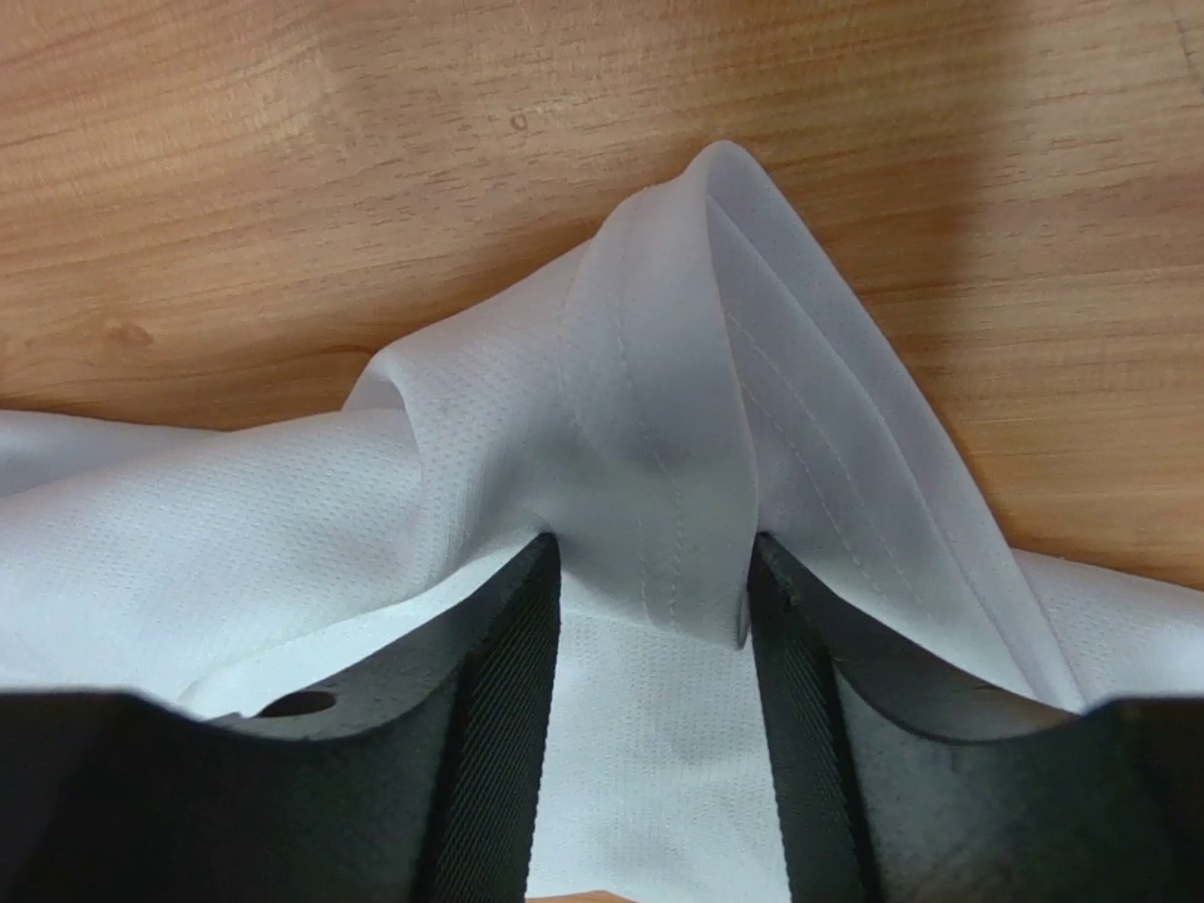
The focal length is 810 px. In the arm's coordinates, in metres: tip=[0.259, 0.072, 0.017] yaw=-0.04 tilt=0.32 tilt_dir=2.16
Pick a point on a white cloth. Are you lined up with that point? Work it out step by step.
White cloth: at (662, 405)
Where the gripper would land: (657, 542)
Gap right in the picture ≈ 0.004 m
Gap up in the picture ≈ 0.037 m
Picture right, in the arm's axes = (cos(yaw), sin(yaw)) = (cos(-0.04), sin(-0.04)) = (0.999, -0.040)
Picture up, in the arm's axes = (-sin(yaw), cos(yaw)) = (0.040, 0.999)
Move = gap right * picture right + gap up * picture up = 0.004 * (0.999, -0.040) + 0.037 * (0.040, 0.999) = (0.005, 0.037) m
Goal = tip + move = (0.259, 0.072) + (0.005, 0.037) = (0.264, 0.109) m
Distance to move = sqrt(0.005^2 + 0.037^2) = 0.037 m
Lined up (within 0.02 m)? 0.037 >= 0.02, so no
